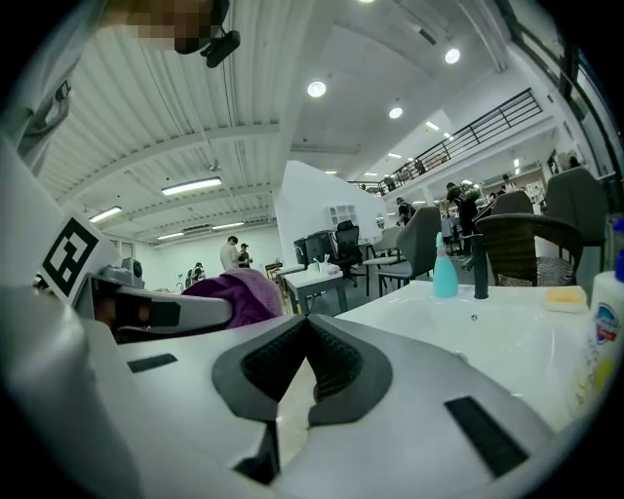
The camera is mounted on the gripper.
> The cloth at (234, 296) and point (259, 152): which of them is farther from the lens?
point (259, 152)
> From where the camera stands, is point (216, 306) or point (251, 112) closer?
point (216, 306)
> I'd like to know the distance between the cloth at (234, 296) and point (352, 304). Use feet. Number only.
5.7
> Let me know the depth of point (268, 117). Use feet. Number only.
5.2
